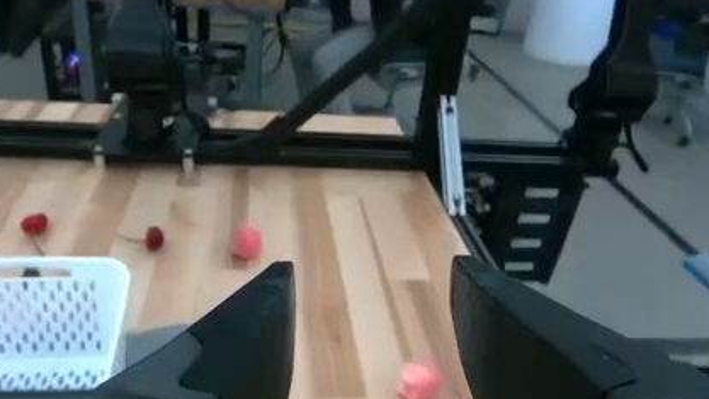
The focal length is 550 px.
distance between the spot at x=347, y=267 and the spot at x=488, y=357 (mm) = 455
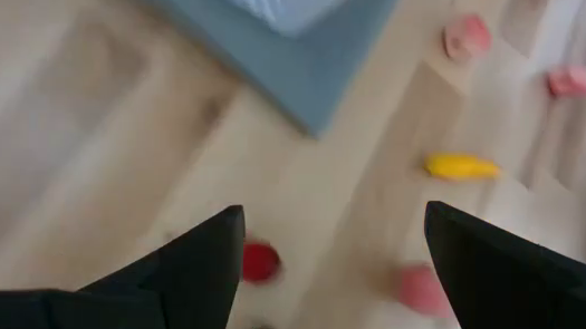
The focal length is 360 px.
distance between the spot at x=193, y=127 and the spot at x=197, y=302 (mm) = 127
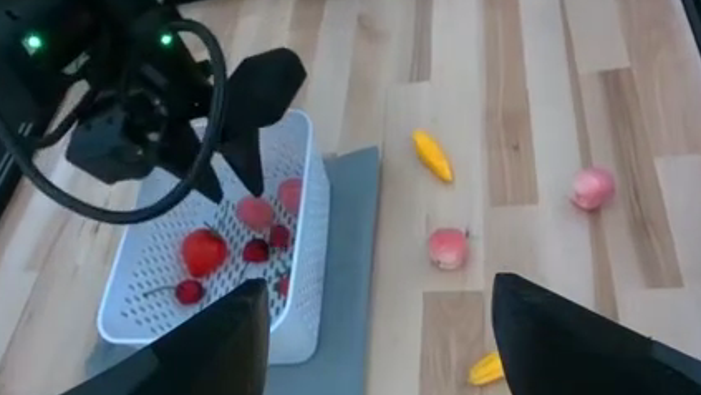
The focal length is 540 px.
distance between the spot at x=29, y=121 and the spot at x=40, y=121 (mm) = 6
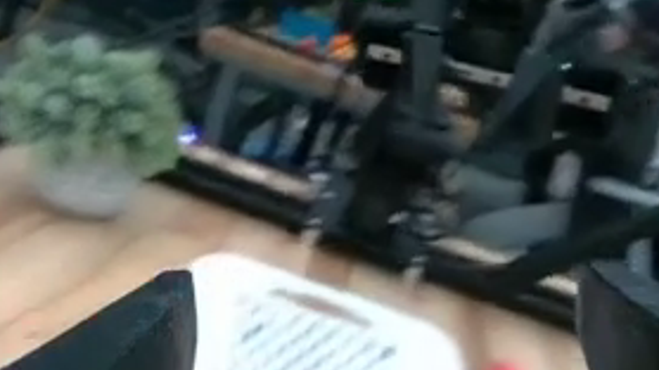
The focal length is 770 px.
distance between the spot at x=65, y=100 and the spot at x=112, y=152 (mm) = 53
